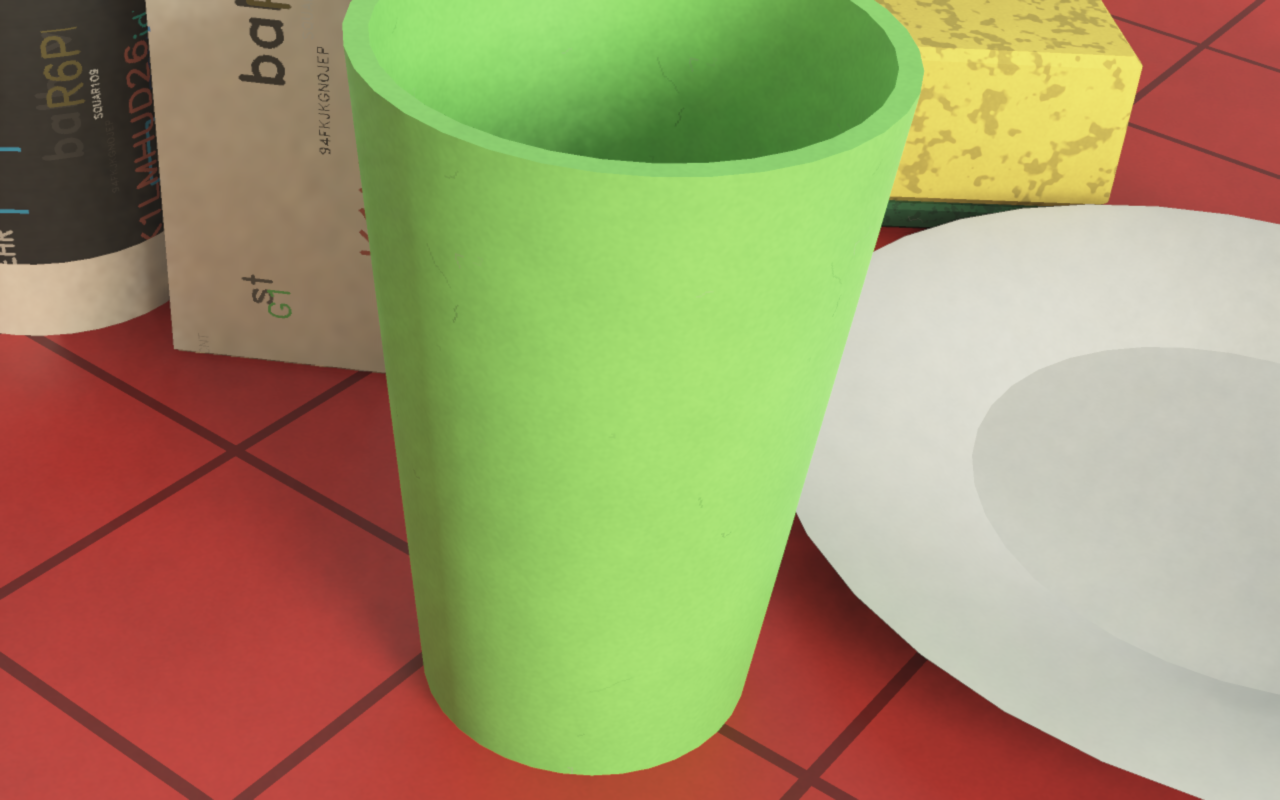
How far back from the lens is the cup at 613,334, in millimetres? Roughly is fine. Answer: About 208 millimetres.
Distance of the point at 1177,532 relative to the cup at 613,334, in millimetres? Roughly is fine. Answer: I'd say 140 millimetres.
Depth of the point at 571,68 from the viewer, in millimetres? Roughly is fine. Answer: Its depth is about 256 millimetres.
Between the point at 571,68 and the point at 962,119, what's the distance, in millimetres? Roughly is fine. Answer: Close to 144 millimetres.
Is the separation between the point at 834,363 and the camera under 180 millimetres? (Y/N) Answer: N
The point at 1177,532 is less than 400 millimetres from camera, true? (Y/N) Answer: Y
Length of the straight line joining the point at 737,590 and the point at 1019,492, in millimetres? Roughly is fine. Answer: That's roughly 86 millimetres.
